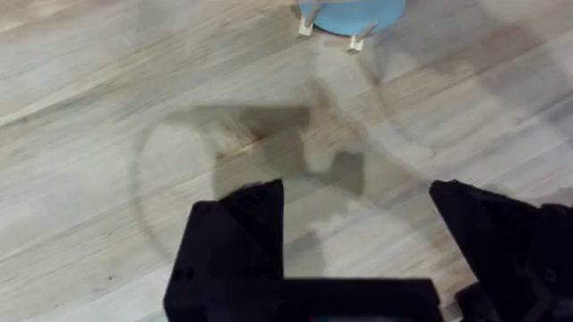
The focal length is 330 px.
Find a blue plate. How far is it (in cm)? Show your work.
Pixel: (343, 17)
Edges: (315, 20), (400, 15)
Apparent size = sqrt((400 - 315)^2 + (20 - 15)^2) = 85 px
Real size: about 9.7 cm
Distance from the camera = focal length * real size / apparent size = 330 * 9.7 / 85 = 37.7 cm
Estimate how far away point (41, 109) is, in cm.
37.5
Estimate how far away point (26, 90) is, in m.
0.372
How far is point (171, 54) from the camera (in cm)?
39.4
